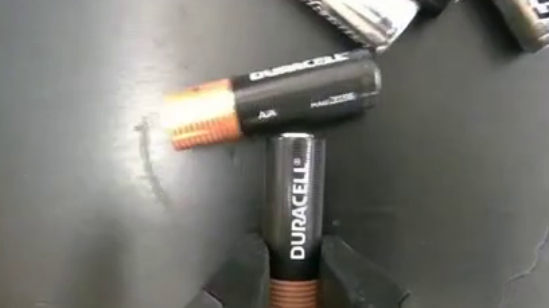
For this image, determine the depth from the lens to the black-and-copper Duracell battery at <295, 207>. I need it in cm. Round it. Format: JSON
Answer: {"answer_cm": 10}
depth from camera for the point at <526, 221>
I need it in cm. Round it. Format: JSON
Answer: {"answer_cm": 12}
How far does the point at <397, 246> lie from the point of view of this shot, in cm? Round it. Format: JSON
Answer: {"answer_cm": 12}
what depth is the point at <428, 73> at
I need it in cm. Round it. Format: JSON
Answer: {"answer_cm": 12}
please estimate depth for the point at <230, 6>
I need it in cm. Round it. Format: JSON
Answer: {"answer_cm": 12}
